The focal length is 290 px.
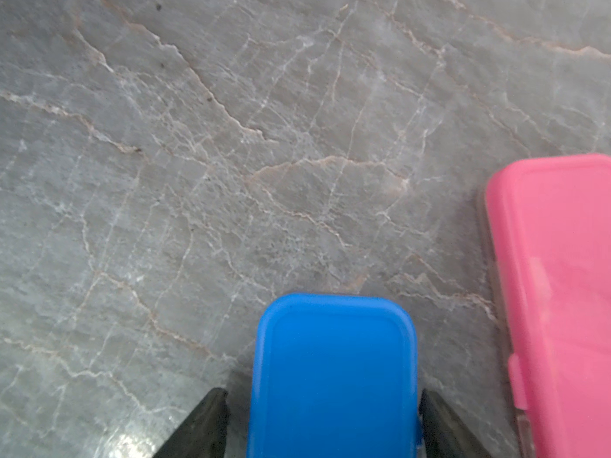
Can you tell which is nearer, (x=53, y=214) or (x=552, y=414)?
(x=552, y=414)

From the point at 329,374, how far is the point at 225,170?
7.8cm

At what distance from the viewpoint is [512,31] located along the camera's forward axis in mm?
124

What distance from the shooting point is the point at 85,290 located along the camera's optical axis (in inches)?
4.20

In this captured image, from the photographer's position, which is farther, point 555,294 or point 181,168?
point 181,168

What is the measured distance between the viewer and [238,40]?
12.5 centimetres

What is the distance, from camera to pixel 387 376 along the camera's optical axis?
80 mm

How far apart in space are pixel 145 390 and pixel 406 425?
0.084 m

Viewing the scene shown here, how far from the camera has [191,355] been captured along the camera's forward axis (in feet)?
0.334

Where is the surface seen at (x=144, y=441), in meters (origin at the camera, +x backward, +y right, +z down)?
(-0.097, -0.052, 0.065)

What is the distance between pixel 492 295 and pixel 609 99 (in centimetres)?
9.6

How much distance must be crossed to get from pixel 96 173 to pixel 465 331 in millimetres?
147

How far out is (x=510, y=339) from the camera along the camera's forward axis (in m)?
0.101

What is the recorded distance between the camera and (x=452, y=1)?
0.418 feet

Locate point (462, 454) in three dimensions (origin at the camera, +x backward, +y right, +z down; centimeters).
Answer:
(-6.3, 3.6, 4.8)

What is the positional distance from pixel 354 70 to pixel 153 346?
12.5 cm

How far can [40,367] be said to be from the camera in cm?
10.2

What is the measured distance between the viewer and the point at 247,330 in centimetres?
10.3

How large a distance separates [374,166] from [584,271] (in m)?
0.076

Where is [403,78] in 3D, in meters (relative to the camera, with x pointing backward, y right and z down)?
(-0.121, 0.041, -0.058)
